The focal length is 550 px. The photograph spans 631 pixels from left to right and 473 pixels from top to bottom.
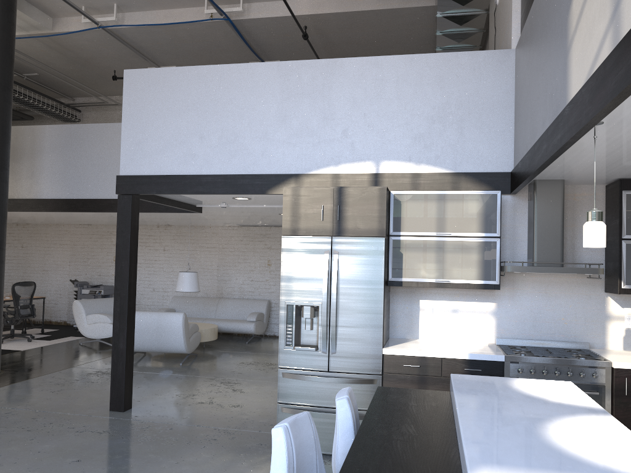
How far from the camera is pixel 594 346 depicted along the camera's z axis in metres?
4.63

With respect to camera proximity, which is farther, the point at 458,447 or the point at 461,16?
the point at 461,16

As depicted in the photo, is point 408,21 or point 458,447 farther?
point 408,21

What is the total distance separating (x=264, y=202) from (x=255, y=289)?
4932 millimetres

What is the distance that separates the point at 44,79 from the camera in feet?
36.9

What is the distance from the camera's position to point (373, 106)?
5.09 metres

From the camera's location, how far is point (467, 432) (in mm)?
1942

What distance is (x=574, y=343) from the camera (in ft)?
15.0

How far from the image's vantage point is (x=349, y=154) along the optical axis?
512 cm

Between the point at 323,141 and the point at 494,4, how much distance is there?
9.85 feet

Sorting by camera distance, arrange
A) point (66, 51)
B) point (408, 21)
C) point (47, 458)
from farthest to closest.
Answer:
point (66, 51), point (408, 21), point (47, 458)

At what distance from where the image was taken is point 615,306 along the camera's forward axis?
4.61 metres

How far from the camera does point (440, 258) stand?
4.57 m

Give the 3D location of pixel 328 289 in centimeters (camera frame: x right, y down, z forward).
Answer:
(11, 36, 441)

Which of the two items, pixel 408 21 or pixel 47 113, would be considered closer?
pixel 408 21

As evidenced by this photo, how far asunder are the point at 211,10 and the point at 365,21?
2.28m

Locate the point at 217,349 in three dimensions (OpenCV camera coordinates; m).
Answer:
(-1.70, 1.83, 9.53)

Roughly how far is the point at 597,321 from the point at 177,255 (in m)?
8.98

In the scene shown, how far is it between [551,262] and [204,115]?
3490 mm

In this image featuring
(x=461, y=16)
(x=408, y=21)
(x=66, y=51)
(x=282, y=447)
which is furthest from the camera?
(x=66, y=51)

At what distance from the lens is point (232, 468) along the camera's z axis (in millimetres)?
4069

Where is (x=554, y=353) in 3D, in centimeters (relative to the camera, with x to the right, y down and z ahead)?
(188, 85, 428)

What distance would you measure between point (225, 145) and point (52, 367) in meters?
4.47
